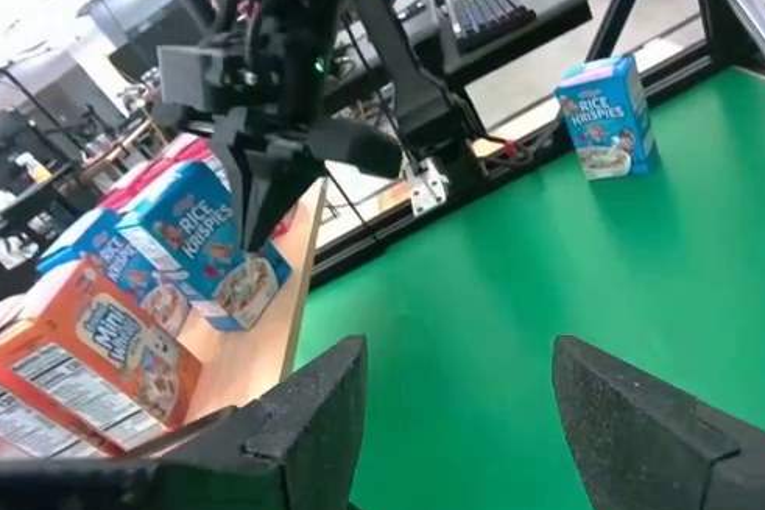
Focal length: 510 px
- the orange cereal box located at column 80, row 347 span across: 8.0cm
- longest side of the orange cereal box located at column 80, row 347: 12.2cm
- the orange cereal box located at column 80, row 347 depth estimate: 30.9cm
- distance the orange cereal box located at column 80, row 347 to the blue box located at column 178, row 225: 10.7cm
- distance camera to the blue box located at column 178, row 225: 37.3cm
